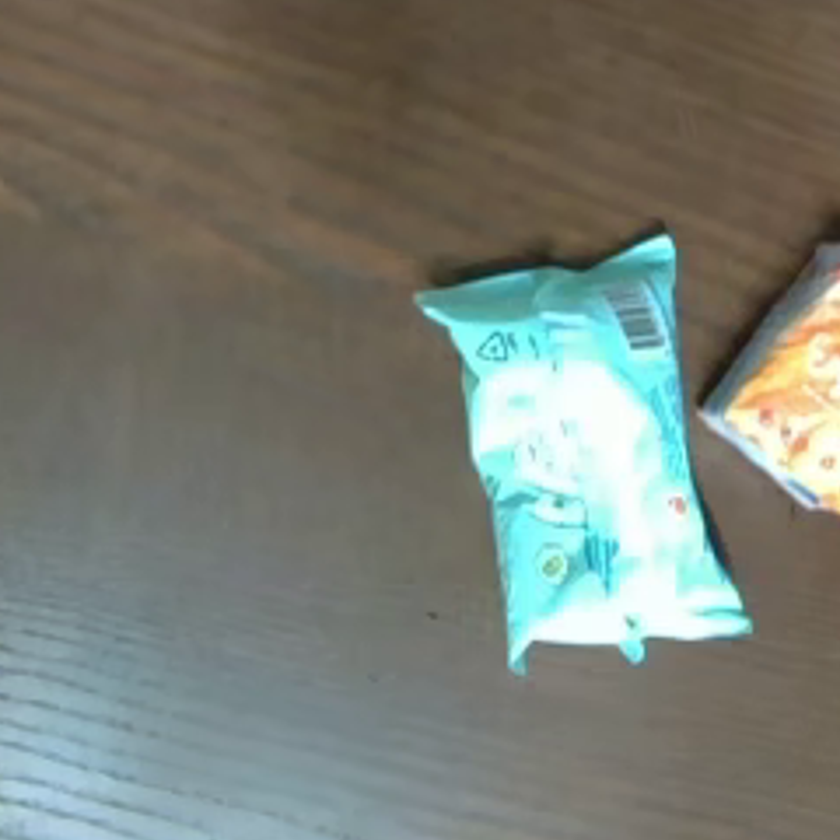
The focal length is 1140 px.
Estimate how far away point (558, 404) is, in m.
0.340
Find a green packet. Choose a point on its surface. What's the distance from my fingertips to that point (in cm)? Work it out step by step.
Where the fingertips would meet: at (450, 722), depth ~ 9.5 cm
Green packet: at (565, 334), depth ~ 34.0 cm
Forward = object depth - fingertip depth = 34.0 - 9.5 = 24.5 cm
Right of the fingertips ~ 3.2 cm
Down from the fingertips ~ -3.0 cm
Straight-line distance = sqrt(forward**2 + right**2 + down**2) = sqrt(24.5**2 + 3.2**2 + (-3.0)**2) = 24.9 cm
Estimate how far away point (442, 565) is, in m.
0.361
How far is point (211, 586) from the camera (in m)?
0.348
